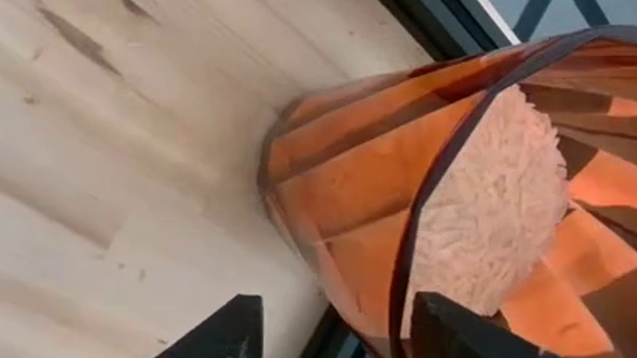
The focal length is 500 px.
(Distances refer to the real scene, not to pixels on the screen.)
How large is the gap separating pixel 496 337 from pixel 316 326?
13.5 cm

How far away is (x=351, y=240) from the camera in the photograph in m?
0.115

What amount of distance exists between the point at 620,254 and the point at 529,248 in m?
0.025

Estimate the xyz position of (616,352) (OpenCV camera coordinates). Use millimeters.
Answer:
(80, 47, 134)

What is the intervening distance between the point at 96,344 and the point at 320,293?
89 mm

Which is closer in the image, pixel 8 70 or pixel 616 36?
pixel 616 36

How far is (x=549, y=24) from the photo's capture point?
1631 millimetres

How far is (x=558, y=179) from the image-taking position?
15.5 centimetres

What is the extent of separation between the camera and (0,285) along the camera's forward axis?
147 mm

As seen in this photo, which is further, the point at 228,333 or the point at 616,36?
the point at 616,36

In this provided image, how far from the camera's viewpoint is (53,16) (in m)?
0.152

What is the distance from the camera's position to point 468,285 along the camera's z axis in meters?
0.143

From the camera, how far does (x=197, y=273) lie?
18.0 cm

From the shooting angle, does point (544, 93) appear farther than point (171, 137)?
No

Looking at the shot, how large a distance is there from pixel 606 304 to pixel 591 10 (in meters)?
1.888

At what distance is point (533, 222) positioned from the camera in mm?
152

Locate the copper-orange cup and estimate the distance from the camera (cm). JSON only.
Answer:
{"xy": [485, 203], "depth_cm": 14.2}

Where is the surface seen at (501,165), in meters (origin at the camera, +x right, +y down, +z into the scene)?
(0.051, -0.004, 0.142)
